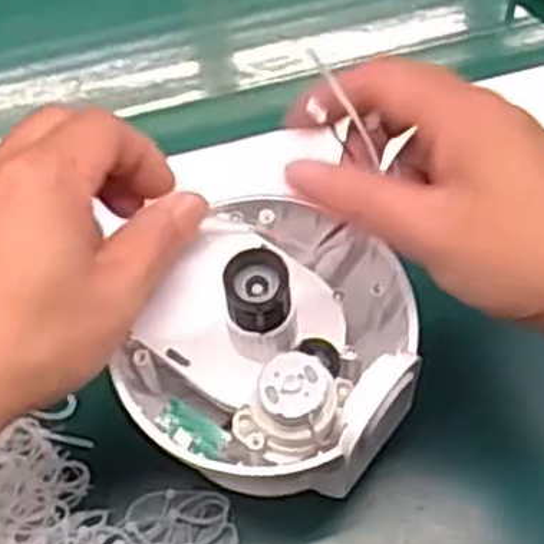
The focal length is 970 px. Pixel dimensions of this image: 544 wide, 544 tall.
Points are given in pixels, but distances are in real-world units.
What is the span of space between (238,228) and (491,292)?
0.119m

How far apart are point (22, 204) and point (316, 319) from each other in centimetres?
12.1

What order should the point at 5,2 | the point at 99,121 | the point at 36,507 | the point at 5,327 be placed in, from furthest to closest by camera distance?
the point at 5,2 → the point at 36,507 → the point at 99,121 → the point at 5,327

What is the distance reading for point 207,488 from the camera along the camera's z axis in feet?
1.381

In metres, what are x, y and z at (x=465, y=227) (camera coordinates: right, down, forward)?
(0.065, -0.015, 0.323)

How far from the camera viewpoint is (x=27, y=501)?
1.340 feet

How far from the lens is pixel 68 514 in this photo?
1.341 ft

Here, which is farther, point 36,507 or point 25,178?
point 36,507

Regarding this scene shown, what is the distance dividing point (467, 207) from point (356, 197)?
38 millimetres

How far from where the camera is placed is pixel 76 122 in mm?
355

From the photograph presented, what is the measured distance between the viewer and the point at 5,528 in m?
0.399

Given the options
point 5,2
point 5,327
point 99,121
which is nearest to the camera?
point 5,327

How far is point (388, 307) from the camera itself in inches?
15.77

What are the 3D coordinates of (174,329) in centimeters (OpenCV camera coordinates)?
(-3.8, 2.3, 38.4)

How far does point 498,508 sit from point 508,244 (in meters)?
0.154

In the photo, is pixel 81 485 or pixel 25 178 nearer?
pixel 25 178

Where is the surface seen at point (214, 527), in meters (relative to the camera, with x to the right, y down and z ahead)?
(-0.024, 0.108, 0.413)

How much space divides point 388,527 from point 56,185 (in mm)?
201

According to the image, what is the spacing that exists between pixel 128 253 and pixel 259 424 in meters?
0.078

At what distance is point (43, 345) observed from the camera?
31.9cm

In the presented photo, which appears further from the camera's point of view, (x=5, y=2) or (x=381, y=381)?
(x=5, y=2)

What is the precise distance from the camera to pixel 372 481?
0.424 m

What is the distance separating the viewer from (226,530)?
0.412m
